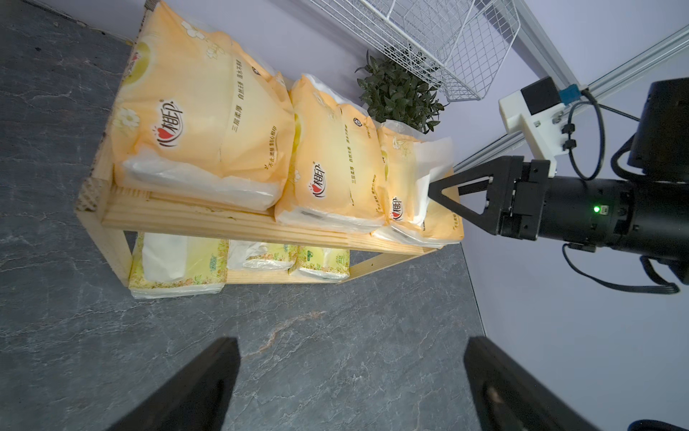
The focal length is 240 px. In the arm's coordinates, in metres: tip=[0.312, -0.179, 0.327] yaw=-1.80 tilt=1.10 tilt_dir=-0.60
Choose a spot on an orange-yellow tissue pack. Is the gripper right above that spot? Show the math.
Orange-yellow tissue pack: at (199, 135)
Going straight down, the gripper lands at: (210, 356)
Gap right in the picture ≈ -0.074 m
Gap up in the picture ≈ 0.111 m
Picture right, in the arm's axes = (cos(yaw), sin(yaw)) = (cos(-1.80), sin(-1.80)) = (-0.227, -0.974)
Picture up, in the arm's axes = (-sin(yaw), cos(yaw)) = (0.974, -0.227)
Move = gap right · picture right + gap up · picture up = -0.074 · (-0.227, -0.974) + 0.111 · (0.974, -0.227) = (0.125, 0.047) m
Goal = tip + move = (0.312, -0.179) + (0.125, 0.047) = (0.437, -0.132) m
Length of the move = √(0.125² + 0.047²) = 0.134 m
Lined up (within 0.02 m)? 0.134 ≥ 0.02, so no
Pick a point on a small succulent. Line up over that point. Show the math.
Small succulent: at (398, 96)
Going straight down, the gripper lands at: (210, 356)
Gap right in the picture ≈ 0.180 m
Gap up in the picture ≈ 0.386 m
Picture right, in the arm's axes = (cos(yaw), sin(yaw)) = (cos(-1.80), sin(-1.80)) = (-0.227, -0.974)
Picture up, in the arm's axes = (-sin(yaw), cos(yaw)) = (0.974, -0.227)
Move = gap right · picture right + gap up · picture up = 0.180 · (-0.227, -0.974) + 0.386 · (0.974, -0.227) = (0.335, -0.263) m
Goal = tip + move = (0.312, -0.179) + (0.335, -0.263) = (0.647, -0.442) m
Length of the move = √(0.335² + (-0.263)²) = 0.426 m
Lined up before the move (within 0.02 m)? 0.426 ≥ 0.02, so no
